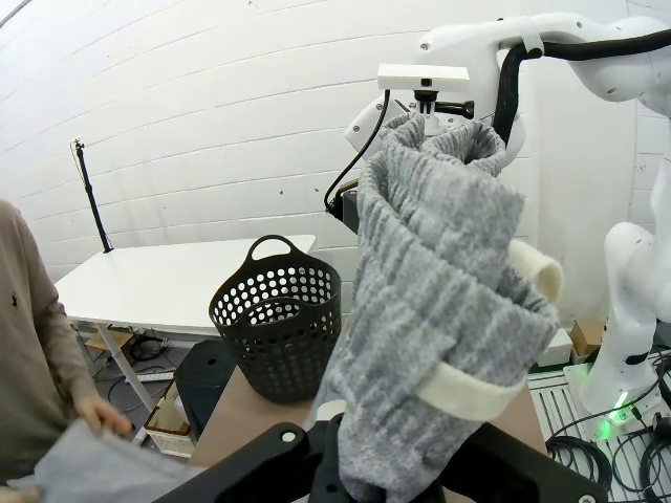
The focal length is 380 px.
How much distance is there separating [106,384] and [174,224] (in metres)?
1.23

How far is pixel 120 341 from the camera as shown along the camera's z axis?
91.06 inches

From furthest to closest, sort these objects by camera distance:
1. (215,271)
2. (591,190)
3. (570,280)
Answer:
(570,280)
(591,190)
(215,271)

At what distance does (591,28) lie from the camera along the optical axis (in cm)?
39.2

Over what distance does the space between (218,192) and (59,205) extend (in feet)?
4.12

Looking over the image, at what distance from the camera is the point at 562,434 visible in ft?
2.04

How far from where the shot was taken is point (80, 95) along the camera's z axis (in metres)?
1.72

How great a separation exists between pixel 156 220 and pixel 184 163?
38.8 centimetres

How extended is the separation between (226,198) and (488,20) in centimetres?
153.4

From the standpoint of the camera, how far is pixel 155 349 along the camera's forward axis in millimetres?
2346

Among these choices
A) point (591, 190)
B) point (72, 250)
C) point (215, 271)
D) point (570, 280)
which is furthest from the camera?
point (72, 250)

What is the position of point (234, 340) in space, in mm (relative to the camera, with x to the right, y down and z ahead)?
(-160, 135, 588)

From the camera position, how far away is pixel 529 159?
4.916ft

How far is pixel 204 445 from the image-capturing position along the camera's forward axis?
0.58 m

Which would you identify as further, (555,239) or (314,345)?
(555,239)

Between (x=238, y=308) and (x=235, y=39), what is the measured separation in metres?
1.42

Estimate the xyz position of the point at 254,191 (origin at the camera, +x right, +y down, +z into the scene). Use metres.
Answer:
(-0.392, -0.320, 1.826)

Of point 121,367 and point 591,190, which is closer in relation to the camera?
point 591,190

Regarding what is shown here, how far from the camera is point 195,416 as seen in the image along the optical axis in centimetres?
123.3

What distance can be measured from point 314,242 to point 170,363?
1474 millimetres

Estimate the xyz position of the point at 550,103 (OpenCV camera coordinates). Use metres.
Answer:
(0.948, -0.667, 1.372)

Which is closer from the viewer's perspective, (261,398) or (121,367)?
(261,398)

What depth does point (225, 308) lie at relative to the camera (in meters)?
0.70
